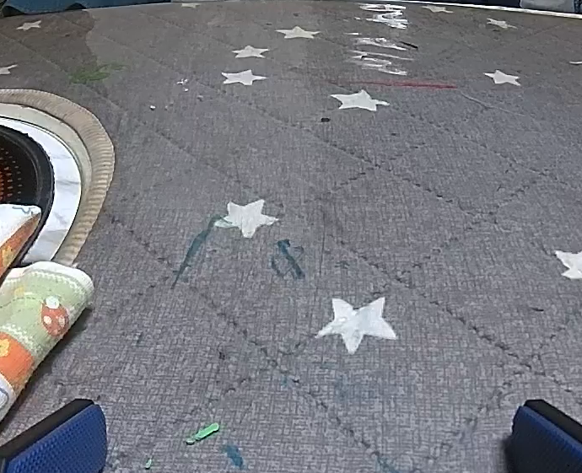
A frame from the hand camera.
So which is further, pixel (447,99) or the grey star-printed quilted table cover seen at (392,198)?
Answer: pixel (447,99)
So which is further, pixel (511,114) or pixel (5,13)?
Answer: pixel (5,13)
So which is further, pixel (35,311) or pixel (561,71)?
Answer: pixel (561,71)
